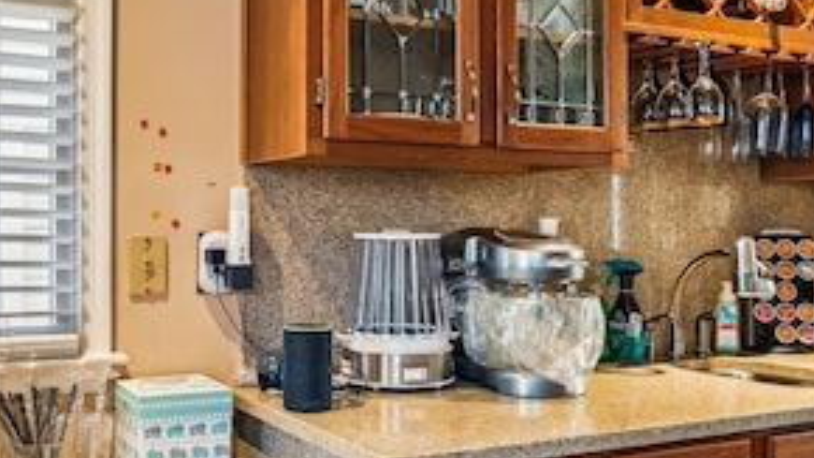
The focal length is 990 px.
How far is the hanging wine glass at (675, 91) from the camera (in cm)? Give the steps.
Endpoints: (670, 55), (678, 127)
Real size ≈ 17.5 cm
Size in pixels = √((678 − 670)² + (127 − 55)²) = 72 px
Depth = focal length × real size ÷ size in pixels = 990 × 17.5 ÷ 72 = 240.6 cm
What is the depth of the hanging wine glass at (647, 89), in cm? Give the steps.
Endpoints: (645, 59), (645, 129)
Real size ≈ 18.3 cm
Size in pixels = 129 − 59 = 70 px
Depth = focal length × real size ÷ size in pixels = 990 × 18.3 ÷ 70 = 258.8 cm
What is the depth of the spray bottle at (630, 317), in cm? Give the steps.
Endpoints: (627, 258), (627, 364)
Real size ≈ 27.4 cm
Size in pixels = 364 − 258 = 106 px
Depth = focal length × real size ÷ size in pixels = 990 × 27.4 ÷ 106 = 255.9 cm
